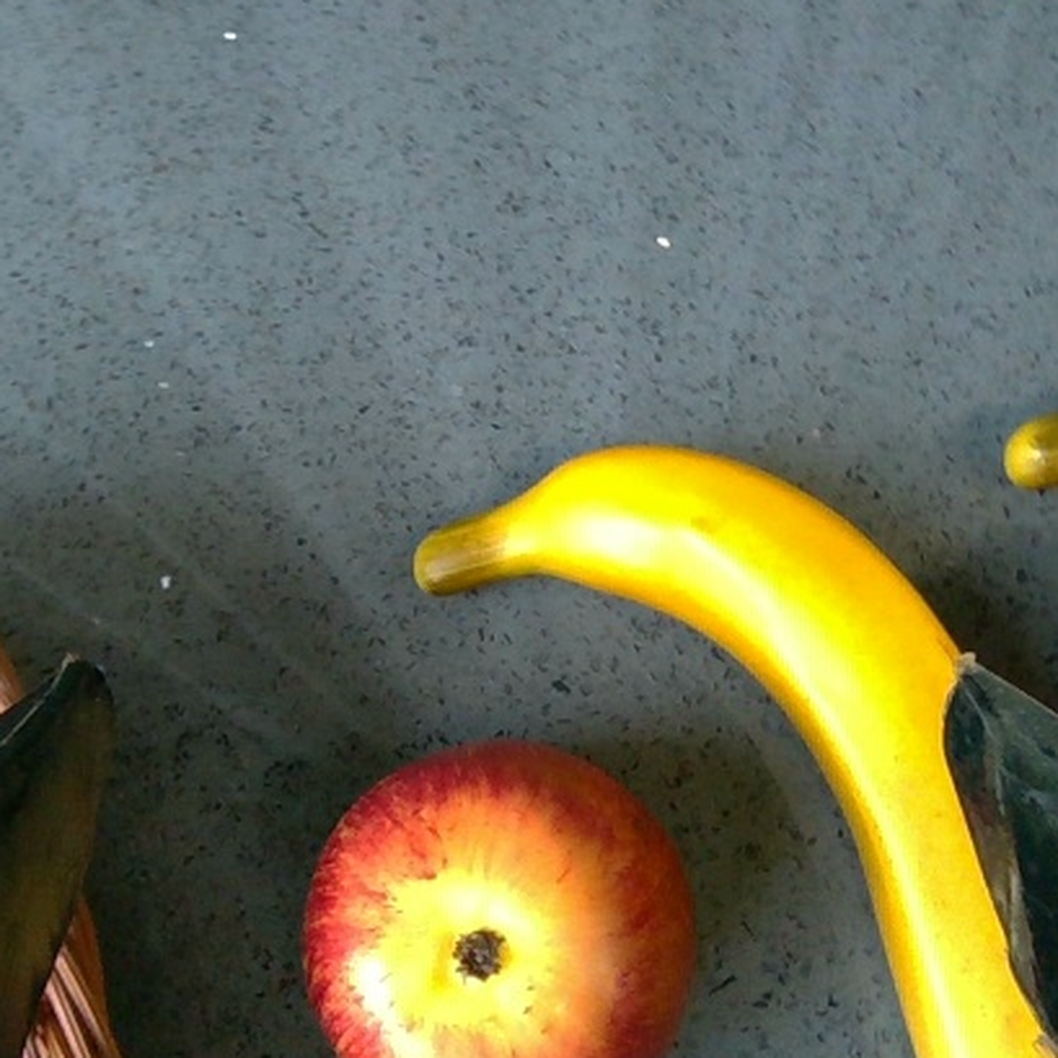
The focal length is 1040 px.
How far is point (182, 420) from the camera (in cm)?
29.7
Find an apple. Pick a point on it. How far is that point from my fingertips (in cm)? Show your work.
Where the fingertips would meet: at (515, 698), depth ≈ 10.2 cm
Apple: at (497, 906), depth ≈ 17.2 cm
Forward = object depth − fingertip depth = 17.2 − 10.2 = 7.0 cm
Right of the fingertips ≈ 0.3 cm
Down from the fingertips ≈ 5.0 cm
Total distance = √(forward² + right² + down²) = √(7.0² + 0.3² + 5.0²) = 8.6 cm
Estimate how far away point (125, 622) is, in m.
0.274
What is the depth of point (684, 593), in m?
0.228
